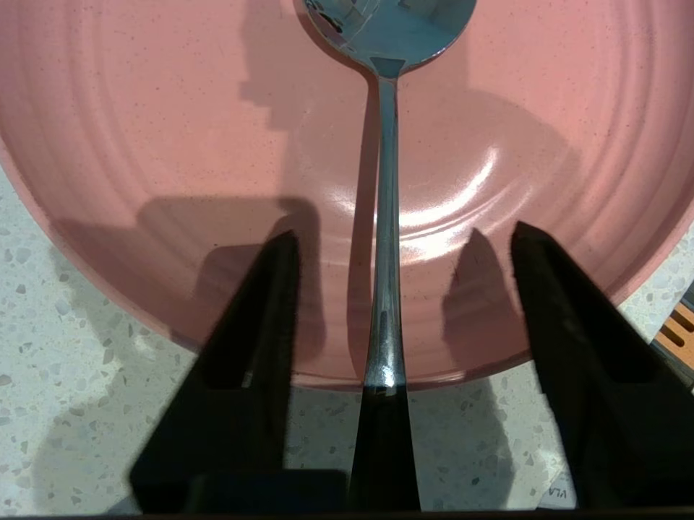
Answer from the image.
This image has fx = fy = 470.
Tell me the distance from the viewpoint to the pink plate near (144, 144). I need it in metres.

The depth is 0.134 m.

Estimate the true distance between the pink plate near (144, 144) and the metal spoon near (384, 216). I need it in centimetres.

approx 7.1 cm

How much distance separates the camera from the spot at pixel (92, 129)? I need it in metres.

That's 0.130 m.

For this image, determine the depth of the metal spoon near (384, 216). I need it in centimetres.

About 12.1 cm.

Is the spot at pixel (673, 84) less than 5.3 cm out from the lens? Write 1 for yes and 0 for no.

0

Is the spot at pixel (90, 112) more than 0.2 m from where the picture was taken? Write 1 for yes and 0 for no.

0

